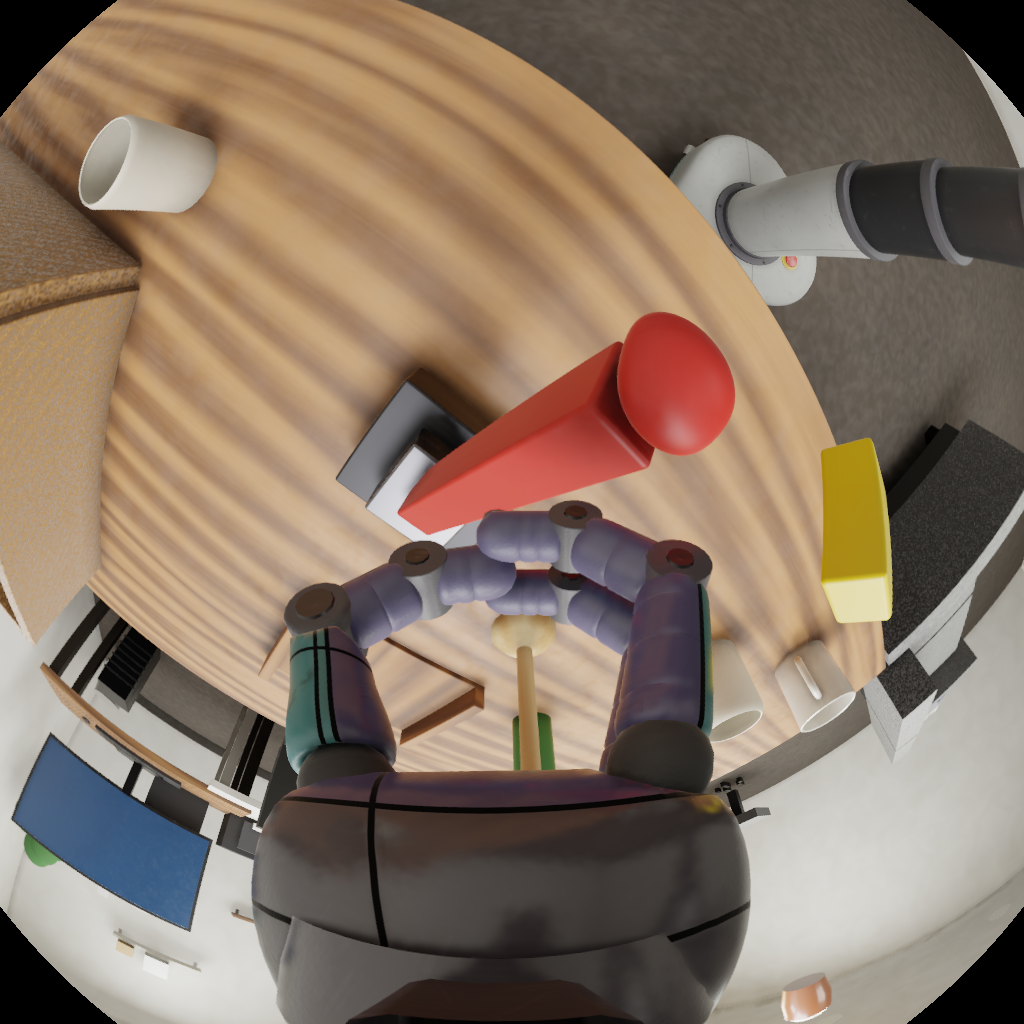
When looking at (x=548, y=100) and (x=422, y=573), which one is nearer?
(x=422, y=573)

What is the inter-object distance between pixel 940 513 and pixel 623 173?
1.60m

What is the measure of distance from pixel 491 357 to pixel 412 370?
0.186 feet

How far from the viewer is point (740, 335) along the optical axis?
24.2cm

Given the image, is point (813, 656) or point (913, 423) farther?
point (913, 423)

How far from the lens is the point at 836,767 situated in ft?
9.79

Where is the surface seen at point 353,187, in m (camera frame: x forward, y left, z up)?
(0.184, 0.108, 0.220)

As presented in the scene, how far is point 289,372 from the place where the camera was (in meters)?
0.25

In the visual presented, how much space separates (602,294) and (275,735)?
122.56 inches

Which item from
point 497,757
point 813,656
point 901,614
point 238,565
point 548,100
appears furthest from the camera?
point 901,614

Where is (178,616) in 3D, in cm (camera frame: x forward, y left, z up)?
(39.8, 47.6, -14.9)

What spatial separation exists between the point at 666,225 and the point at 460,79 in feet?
0.59

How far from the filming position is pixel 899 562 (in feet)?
2.87

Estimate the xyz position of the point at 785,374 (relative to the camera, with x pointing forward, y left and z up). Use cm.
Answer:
(25.6, -22.9, 11.5)

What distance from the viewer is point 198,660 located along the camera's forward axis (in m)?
0.45

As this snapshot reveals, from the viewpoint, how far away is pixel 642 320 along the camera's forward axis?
76 mm

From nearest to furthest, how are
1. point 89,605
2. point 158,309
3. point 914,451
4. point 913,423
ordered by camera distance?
point 158,309
point 913,423
point 914,451
point 89,605

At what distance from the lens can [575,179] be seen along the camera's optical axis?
0.19 metres

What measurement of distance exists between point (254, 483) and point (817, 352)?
56.41 inches

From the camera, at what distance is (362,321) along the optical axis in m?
0.24

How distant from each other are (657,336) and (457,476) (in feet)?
0.30

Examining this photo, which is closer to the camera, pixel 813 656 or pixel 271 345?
pixel 271 345

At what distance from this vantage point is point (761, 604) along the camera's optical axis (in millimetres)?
394
